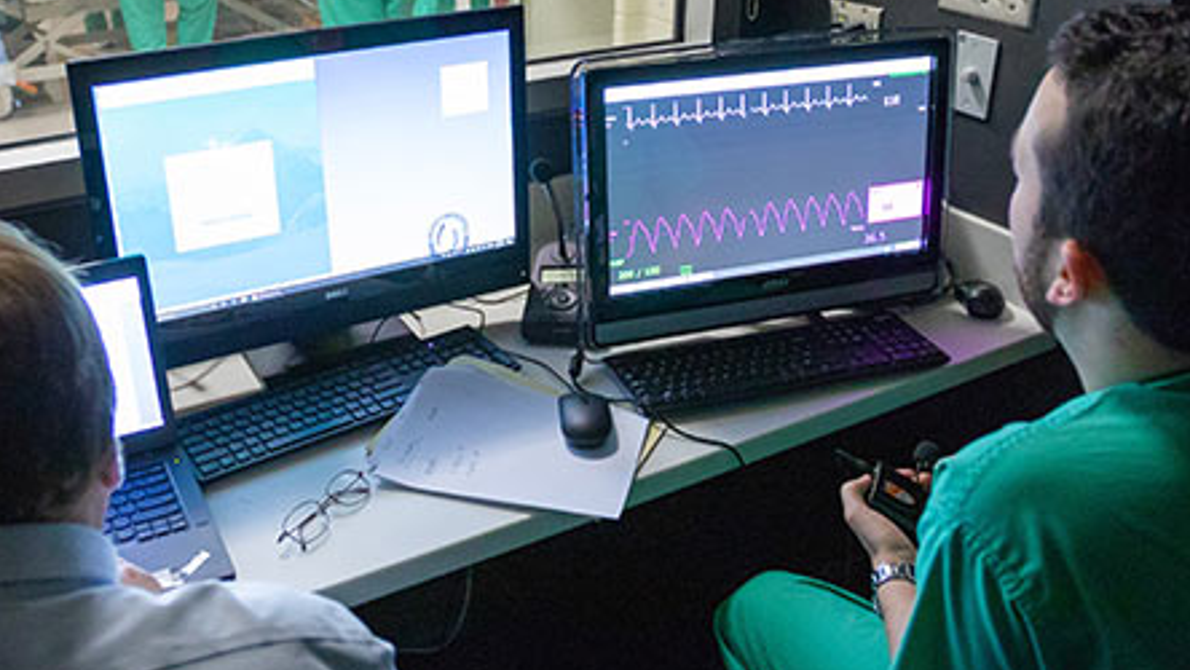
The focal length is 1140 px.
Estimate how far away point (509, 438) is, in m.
1.355
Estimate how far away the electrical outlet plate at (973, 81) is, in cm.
178.9
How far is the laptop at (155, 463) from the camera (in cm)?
123.4
